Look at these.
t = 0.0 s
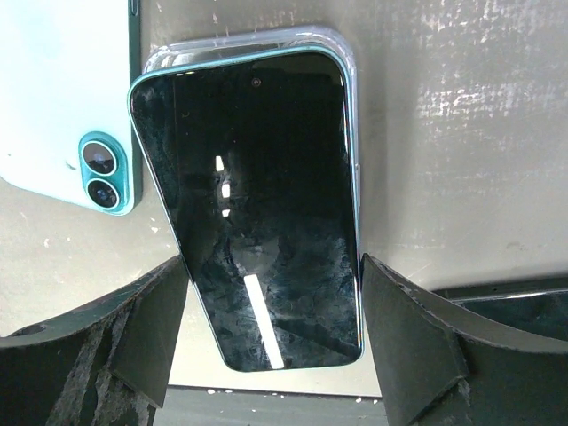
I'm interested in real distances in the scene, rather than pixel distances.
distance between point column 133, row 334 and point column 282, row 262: 6 cm
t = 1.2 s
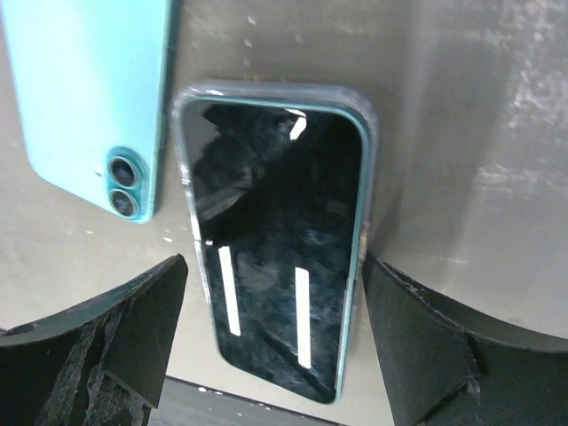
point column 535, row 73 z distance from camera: 10 cm
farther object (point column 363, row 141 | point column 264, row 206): point column 264, row 206
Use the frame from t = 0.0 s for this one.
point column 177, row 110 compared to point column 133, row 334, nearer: point column 133, row 334
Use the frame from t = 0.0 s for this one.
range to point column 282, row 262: 14 cm
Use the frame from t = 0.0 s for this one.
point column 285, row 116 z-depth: 11 cm
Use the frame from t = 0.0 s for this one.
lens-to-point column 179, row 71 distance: 11 cm
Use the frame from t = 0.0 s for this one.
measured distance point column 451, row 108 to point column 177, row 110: 9 cm
